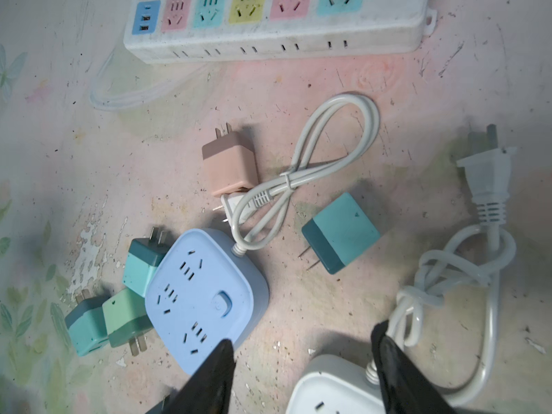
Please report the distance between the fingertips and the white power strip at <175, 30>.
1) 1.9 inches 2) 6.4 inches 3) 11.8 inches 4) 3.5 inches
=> 3
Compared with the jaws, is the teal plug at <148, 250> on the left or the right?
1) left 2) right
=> 1
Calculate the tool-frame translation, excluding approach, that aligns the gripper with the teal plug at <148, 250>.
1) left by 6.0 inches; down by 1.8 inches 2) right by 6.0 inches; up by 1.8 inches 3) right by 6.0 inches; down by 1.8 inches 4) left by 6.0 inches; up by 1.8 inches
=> 1
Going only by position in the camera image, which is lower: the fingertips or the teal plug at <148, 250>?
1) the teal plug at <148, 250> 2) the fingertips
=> 2
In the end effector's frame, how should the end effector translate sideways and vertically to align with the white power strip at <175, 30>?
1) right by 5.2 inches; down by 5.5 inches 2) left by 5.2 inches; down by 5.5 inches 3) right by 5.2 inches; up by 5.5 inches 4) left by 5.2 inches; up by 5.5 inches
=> 4
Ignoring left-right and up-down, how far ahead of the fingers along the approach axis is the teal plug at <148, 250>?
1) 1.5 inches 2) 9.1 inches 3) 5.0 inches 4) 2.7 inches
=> 3
